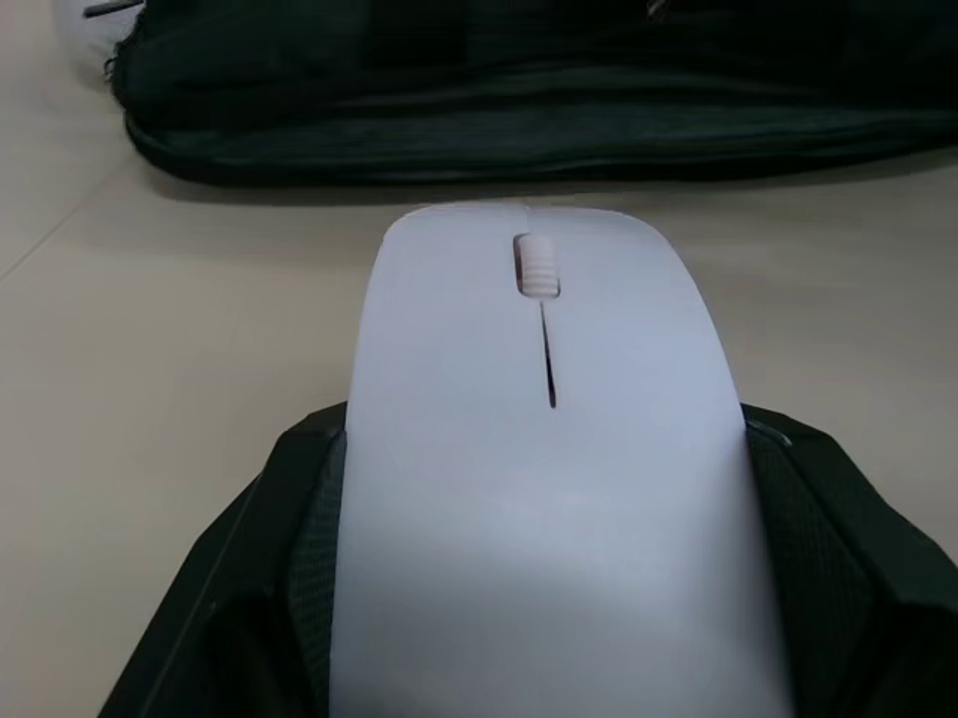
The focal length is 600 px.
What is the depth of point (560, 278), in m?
0.093
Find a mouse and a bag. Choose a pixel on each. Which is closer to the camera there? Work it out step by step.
Mouse: pixel (550, 552), depth ≈ 6.8 cm
Bag: pixel (250, 90), depth ≈ 21.3 cm
Depths: 6.8 < 21.3
Closer: mouse
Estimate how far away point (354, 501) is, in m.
0.072
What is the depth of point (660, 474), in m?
0.074
